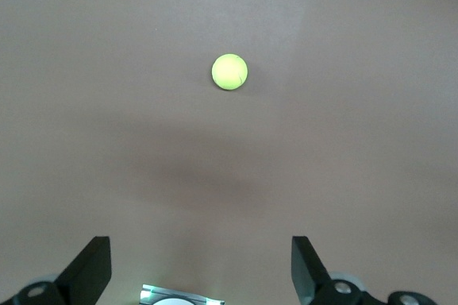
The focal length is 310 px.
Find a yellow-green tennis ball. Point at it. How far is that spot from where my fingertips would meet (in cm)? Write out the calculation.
Where the fingertips would meet: at (202, 241), depth ≈ 16.4 cm
Yellow-green tennis ball: at (229, 67), depth ≈ 55.6 cm
Forward = object depth - fingertip depth = 55.6 - 16.4 = 39.2 cm
Right of the fingertips ≈ 2.4 cm
Down from the fingertips ≈ -16.5 cm
Straight-line distance = √(forward² + right² + down²) = √(39.2² + 2.4² + (-16.5)²) = 42.6 cm
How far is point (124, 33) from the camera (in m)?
0.59
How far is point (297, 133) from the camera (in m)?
0.64
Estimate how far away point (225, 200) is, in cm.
67.0
